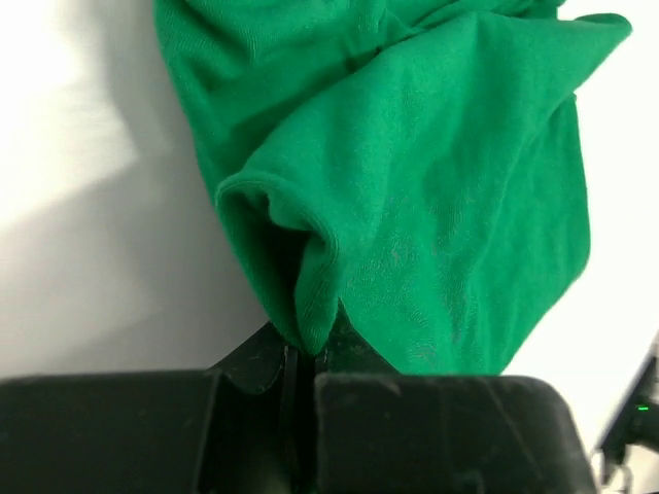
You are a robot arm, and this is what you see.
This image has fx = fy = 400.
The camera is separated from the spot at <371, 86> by 12.6 cm.
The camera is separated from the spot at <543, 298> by 25.8 cm.
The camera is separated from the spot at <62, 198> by 9.8 cm.
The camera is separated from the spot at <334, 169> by 10.4 cm.
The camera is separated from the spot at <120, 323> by 11.3 cm.
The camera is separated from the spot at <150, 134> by 10.8 cm.
